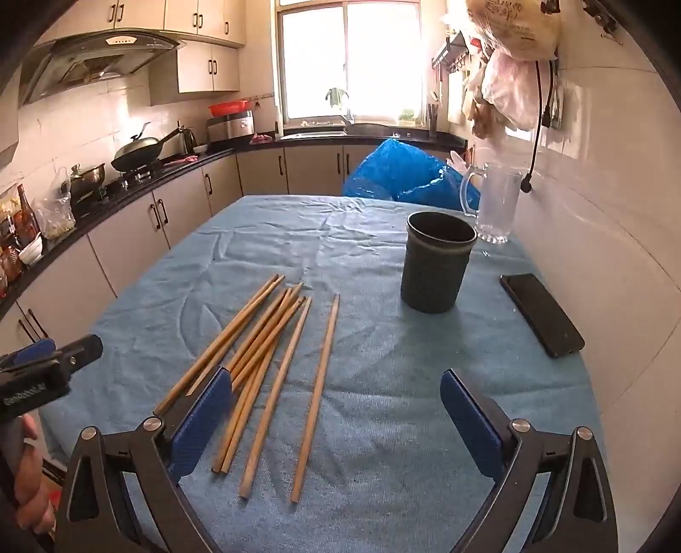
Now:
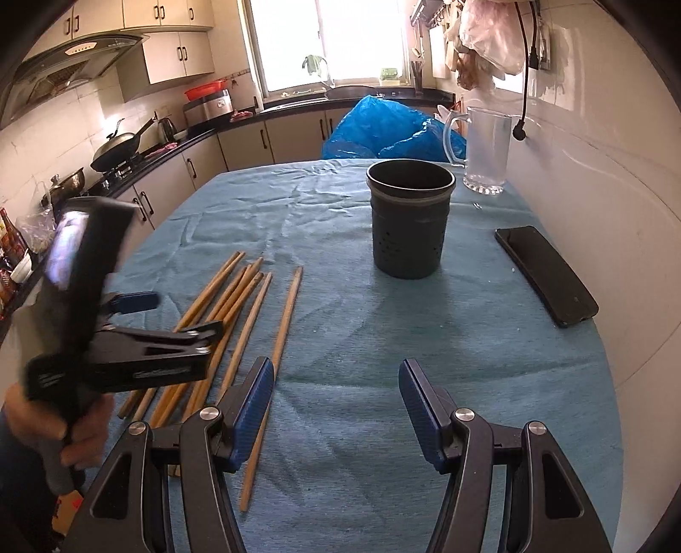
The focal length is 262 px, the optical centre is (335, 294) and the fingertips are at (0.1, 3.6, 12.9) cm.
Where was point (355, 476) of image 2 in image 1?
[393, 468]
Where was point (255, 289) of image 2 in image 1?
[298, 310]
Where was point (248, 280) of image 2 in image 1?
[291, 301]
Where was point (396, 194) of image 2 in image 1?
[430, 242]
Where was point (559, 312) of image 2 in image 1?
[550, 345]
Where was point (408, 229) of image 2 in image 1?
[434, 272]
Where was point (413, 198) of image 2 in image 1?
[443, 248]
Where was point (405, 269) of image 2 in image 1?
[427, 304]
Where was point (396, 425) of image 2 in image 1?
[425, 427]
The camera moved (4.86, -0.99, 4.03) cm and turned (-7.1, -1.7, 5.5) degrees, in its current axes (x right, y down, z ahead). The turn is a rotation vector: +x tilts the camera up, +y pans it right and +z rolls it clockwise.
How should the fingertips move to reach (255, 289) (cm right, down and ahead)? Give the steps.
Match in image 1: (298, 310)
Lens distortion: small
Without the rotation = (298, 310) rotated by (7.1, 1.7, -5.5) degrees = (306, 281)
Parallax in x = 306 − 255 = 51 px
Pixels from centre = 306 − 335 = -29 px
Depth = (focal length × move right − pixels from centre × move ahead) / parallax = (262 × 4.86 − (-29) × 4.03) / 51 = (1273.32 − (-116.87)) / 51 = 1390.19 / 51 = 27.3 cm
Right of the camera ≈ -8.7 cm
Down from the camera ≈ -0.6 cm
From the fingertips = (right, down, depth) − fingertips = (-8.7, -0.6, 27.3) − (0.1, 3.6, 12.9) = (-8.8, -4.2, 14.4) cm
Is that point where the fingertips would close? no
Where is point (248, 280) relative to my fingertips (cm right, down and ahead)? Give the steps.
Match in image 1: (291, 301)
Lens distortion: small
Without the rotation = (291, 301) rotated by (7.1, 1.7, -5.5) degrees = (298, 272)
Parallax in x = 298 − 248 = 50 px
Pixels from centre = 298 − 335 = -37 px
Depth = (focal length × move right − pixels from centre × move ahead) / parallax = (262 × 4.86 − (-37) × 4.03) / 50 = (1273.32 − (-149.11)) / 50 = 1422.43 / 50 = 28.4 cm
Right of the camera ≈ -9.9 cm
Down from the camera ≈ -1.6 cm
From the fingertips = (right, down, depth) − fingertips = (-9.9, -1.6, 28.4) − (0.1, 3.6, 12.9) = (-10.0, -5.2, 15.5) cm
Is that point where the fingertips would close? no
